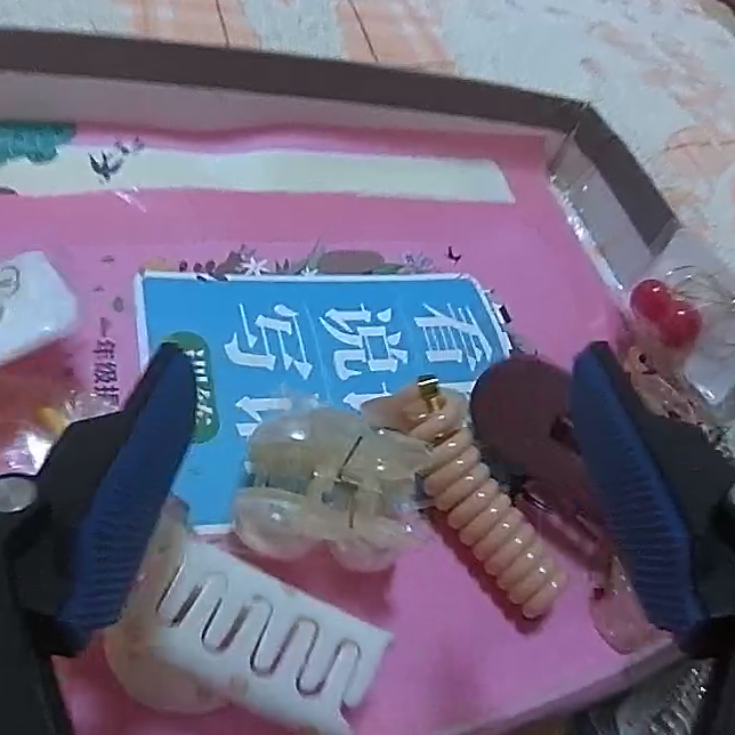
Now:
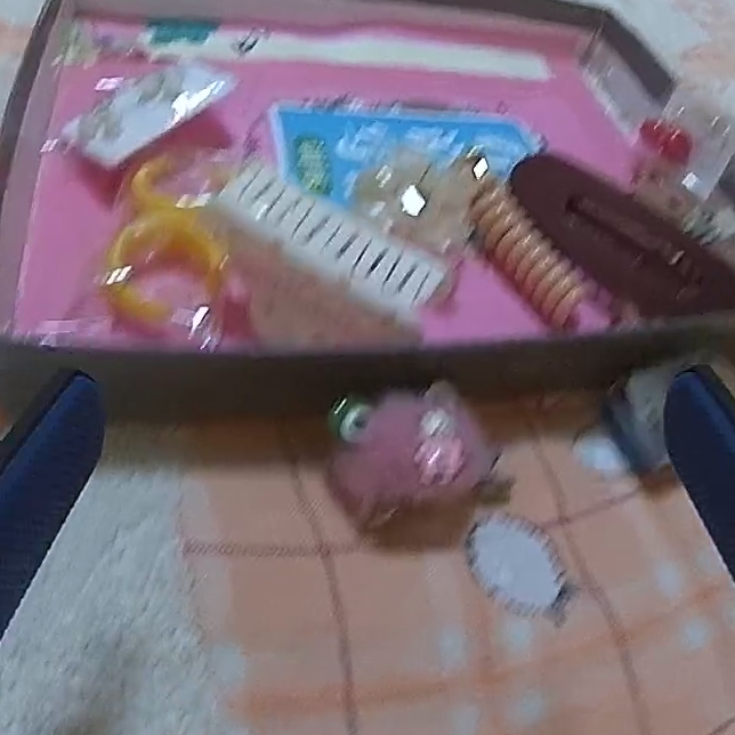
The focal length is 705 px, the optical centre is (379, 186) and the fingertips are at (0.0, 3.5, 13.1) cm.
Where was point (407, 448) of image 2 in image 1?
out of view
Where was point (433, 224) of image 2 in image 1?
[366, 515]
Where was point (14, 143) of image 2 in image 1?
out of view
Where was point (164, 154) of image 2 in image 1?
out of view
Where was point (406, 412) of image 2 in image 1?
out of view
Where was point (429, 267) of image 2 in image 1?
[361, 646]
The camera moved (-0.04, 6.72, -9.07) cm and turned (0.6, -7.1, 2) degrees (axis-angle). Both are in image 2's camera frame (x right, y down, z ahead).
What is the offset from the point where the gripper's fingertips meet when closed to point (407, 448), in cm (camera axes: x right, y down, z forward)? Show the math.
Match in image 1: out of view, so can't triangulate
Depth by eye ~ 16.7 cm
Right of the camera ~ 0.7 cm
Down from the camera ~ 6.5 cm
Offset = (right, down, depth) - fingertips = (0.7, 6.5, 16.7) - (0.0, 3.5, 13.1) = (0.7, 3.0, 3.6) cm
Between the fingers? no
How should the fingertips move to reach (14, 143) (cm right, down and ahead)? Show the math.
Match in image 1: out of view, so can't triangulate
Depth by eye ~ 21.0 cm
Right of the camera ~ -12.1 cm
Down from the camera ~ -1.4 cm
Offset = (right, down, depth) - fingertips = (-12.1, -1.4, 21.0) - (0.0, 3.5, 13.1) = (-12.1, -4.9, 7.9) cm
Between the fingers? no
